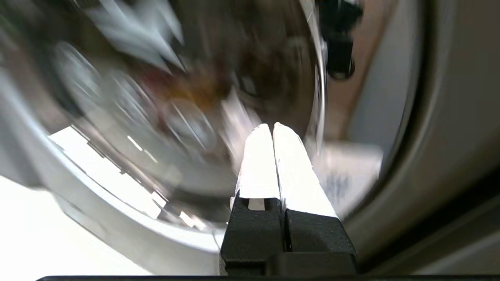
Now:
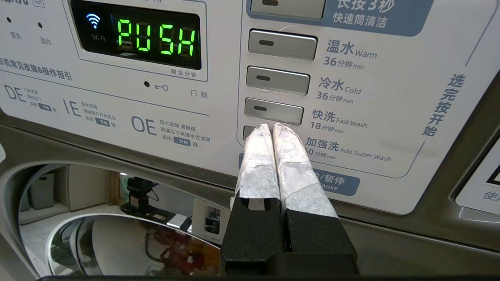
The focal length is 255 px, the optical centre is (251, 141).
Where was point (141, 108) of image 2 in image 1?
out of view
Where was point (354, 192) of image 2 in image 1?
out of view
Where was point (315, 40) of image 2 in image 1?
out of view
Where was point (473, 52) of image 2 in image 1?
out of view
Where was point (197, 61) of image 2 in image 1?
out of view
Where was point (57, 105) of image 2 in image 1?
out of view
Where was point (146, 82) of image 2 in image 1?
out of view
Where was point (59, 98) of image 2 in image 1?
out of view
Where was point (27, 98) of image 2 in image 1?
out of view
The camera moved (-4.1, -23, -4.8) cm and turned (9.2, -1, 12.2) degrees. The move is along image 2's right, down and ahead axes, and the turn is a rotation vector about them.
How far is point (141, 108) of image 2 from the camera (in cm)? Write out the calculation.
Match in image 1: out of view, so can't triangulate
Depth: about 14.7 cm
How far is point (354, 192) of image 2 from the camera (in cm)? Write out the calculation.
Match in image 1: out of view, so can't triangulate
Depth: about 13.9 cm
